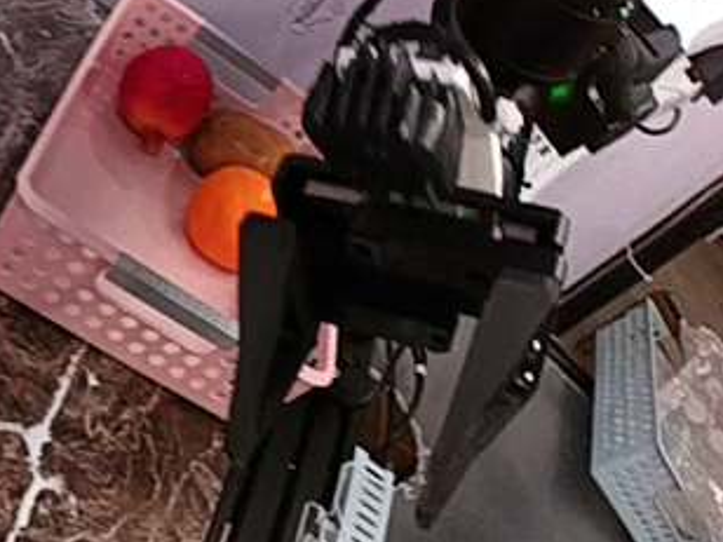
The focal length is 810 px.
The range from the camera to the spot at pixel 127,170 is 565 millimeters.
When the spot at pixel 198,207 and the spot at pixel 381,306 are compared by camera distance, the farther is the spot at pixel 198,207.
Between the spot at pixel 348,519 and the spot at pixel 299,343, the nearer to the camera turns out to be the spot at pixel 299,343.
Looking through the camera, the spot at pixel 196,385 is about 468 millimeters away.
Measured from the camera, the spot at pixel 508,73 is 283 millimeters away.
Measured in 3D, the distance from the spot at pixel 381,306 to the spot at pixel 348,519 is 277 millimeters.
